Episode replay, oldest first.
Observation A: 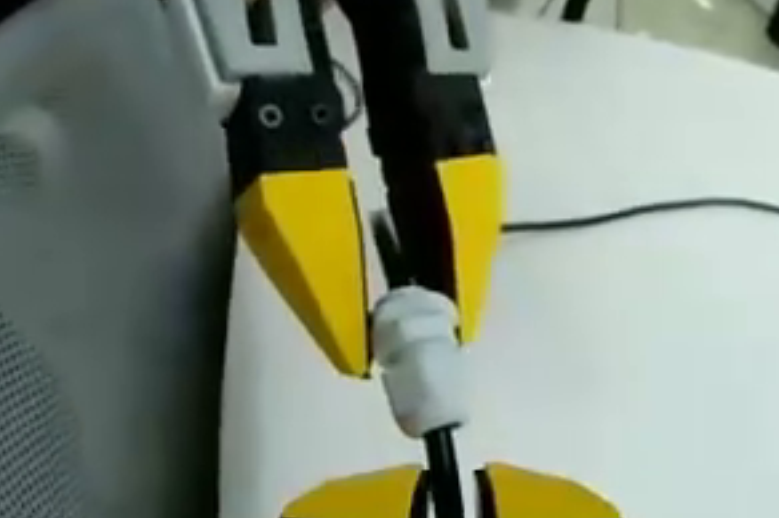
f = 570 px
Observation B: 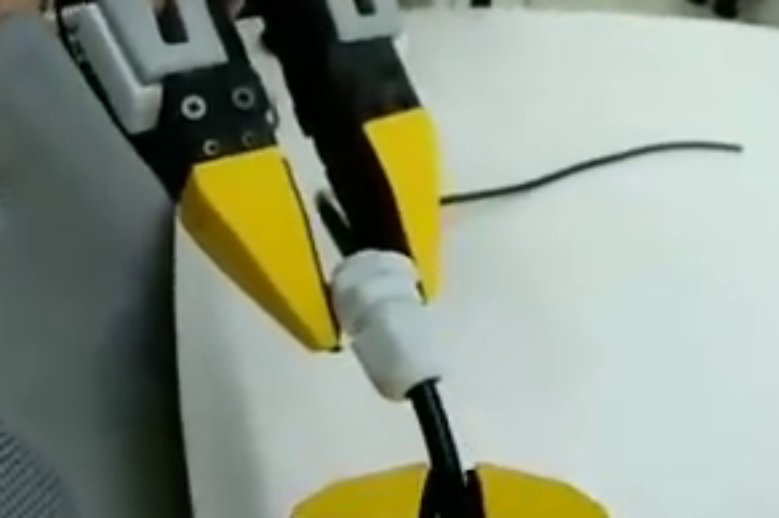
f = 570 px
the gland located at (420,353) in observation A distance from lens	4.6 inches
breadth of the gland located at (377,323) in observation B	0.8 inches
